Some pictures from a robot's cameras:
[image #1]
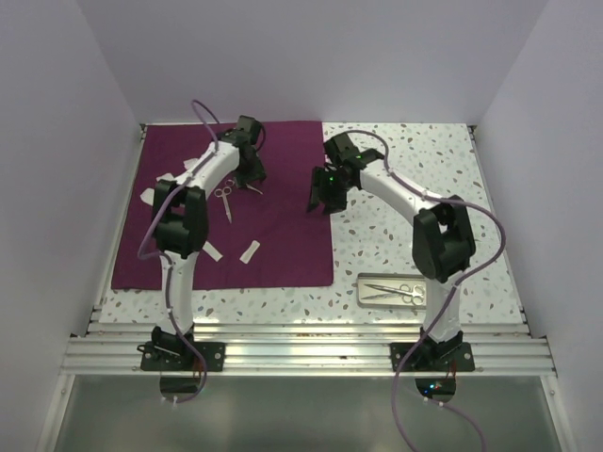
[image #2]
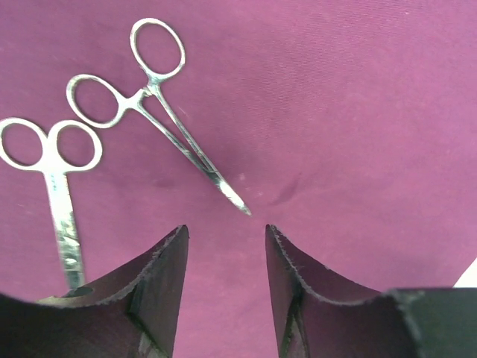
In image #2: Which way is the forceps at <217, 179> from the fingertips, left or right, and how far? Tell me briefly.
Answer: Should be 0.007 m to the left.
